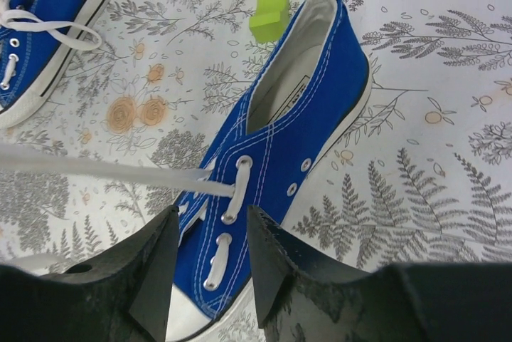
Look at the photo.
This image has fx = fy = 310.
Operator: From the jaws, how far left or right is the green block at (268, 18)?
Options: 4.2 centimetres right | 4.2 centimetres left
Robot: 4.2 centimetres right
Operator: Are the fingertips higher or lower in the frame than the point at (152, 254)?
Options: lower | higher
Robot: higher
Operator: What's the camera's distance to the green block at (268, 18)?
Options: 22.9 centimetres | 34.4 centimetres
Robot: 22.9 centimetres
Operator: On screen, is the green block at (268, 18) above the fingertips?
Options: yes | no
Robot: yes
